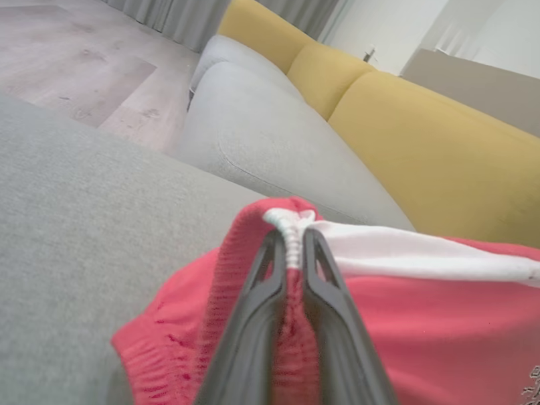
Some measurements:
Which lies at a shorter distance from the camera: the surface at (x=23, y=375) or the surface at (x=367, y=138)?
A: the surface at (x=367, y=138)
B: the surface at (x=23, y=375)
B
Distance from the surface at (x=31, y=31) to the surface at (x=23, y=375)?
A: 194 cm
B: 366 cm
A
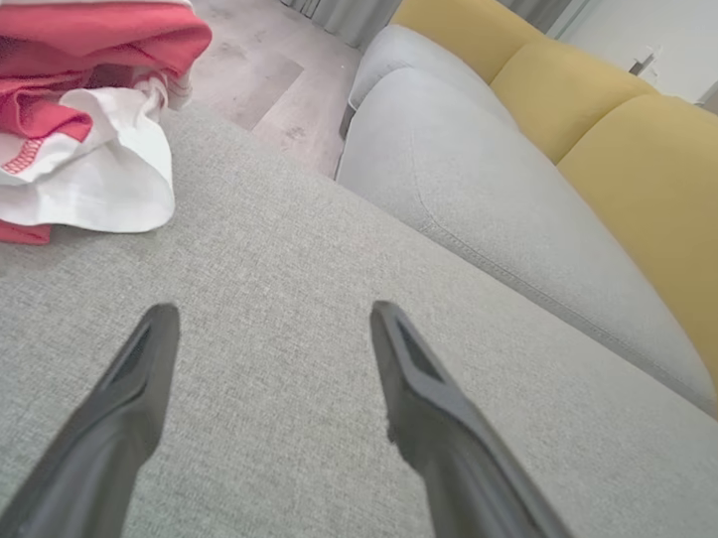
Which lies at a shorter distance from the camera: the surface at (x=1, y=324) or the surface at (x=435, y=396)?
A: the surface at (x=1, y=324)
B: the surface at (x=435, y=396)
B
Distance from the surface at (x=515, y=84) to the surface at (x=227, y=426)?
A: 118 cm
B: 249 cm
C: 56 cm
B
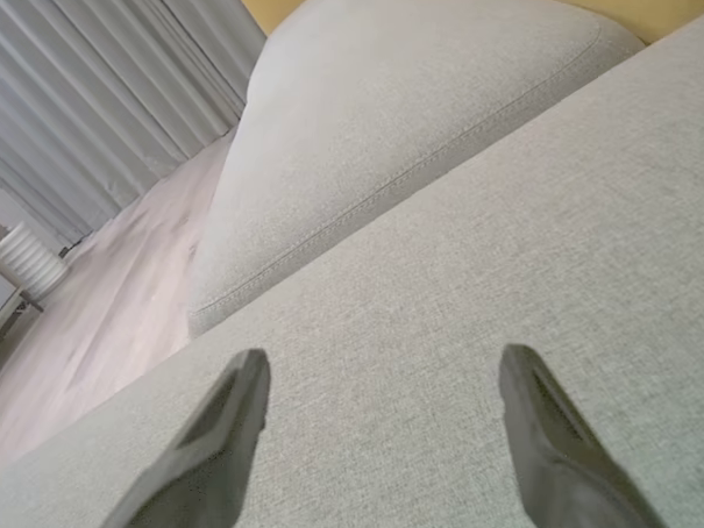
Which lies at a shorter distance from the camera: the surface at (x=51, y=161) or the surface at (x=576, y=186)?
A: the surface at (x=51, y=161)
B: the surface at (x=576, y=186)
B
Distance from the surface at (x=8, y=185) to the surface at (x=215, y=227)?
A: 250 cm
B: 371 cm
B
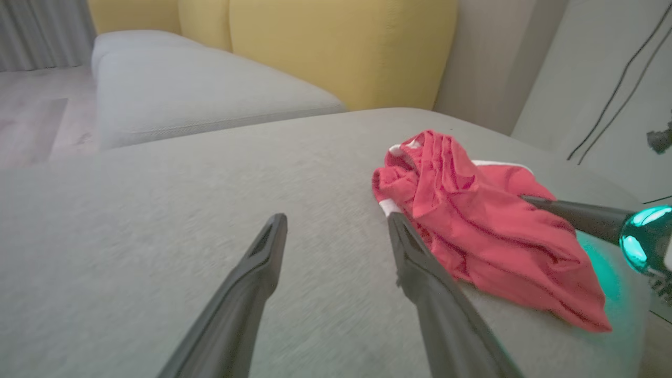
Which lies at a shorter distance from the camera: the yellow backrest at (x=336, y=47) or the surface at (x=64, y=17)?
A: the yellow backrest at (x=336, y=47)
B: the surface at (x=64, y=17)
A
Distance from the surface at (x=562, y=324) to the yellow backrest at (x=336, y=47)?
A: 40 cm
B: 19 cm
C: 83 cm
C
